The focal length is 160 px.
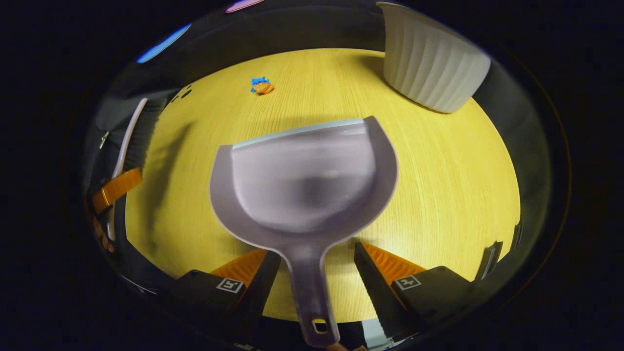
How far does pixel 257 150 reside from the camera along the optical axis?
17.9cm

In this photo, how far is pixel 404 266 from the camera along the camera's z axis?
3.11 inches

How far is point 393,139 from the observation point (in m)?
0.192

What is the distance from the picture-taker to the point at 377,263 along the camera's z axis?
0.091 metres

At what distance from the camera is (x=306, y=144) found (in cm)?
17.7

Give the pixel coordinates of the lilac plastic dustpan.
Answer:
(302, 181)

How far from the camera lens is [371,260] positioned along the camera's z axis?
0.320 ft

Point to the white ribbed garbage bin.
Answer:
[429,68]

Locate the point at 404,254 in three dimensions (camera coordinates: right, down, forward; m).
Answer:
(0.106, 0.099, 0.138)

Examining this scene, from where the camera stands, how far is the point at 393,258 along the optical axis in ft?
0.309

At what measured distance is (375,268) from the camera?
0.085 meters

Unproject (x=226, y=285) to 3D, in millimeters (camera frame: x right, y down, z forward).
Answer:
(-47, 66, 56)
